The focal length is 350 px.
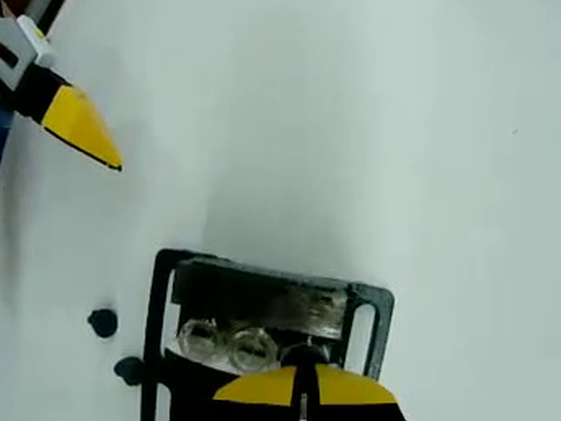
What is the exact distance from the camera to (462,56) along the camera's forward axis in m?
0.197

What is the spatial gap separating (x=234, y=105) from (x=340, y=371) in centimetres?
16.4

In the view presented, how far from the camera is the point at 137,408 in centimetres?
18.9

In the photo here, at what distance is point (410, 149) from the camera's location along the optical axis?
0.193m

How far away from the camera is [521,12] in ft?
0.646

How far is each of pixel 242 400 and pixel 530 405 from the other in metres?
0.213

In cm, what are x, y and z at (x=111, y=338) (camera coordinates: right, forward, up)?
(-11.1, 19.7, -8.4)

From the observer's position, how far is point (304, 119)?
20.1 centimetres

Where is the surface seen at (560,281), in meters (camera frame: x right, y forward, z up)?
(0.184, 0.171, -0.049)

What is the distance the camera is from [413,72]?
0.199m

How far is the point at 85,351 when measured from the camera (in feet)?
0.648

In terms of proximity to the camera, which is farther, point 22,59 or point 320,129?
point 320,129

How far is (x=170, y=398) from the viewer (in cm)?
18.5

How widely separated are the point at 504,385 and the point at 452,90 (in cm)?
19.6

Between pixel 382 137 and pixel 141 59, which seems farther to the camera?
pixel 141 59

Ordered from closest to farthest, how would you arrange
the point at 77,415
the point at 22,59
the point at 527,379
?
1. the point at 22,59
2. the point at 527,379
3. the point at 77,415

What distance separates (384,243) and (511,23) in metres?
0.204

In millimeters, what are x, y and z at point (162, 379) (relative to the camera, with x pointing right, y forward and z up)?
(-73, 185, -103)

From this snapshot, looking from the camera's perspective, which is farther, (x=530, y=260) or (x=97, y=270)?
(x=97, y=270)

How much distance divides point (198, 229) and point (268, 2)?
0.543 ft

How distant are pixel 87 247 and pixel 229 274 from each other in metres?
0.120

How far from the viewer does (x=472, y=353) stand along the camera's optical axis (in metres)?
0.173

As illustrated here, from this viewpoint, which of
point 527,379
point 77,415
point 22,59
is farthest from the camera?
point 77,415
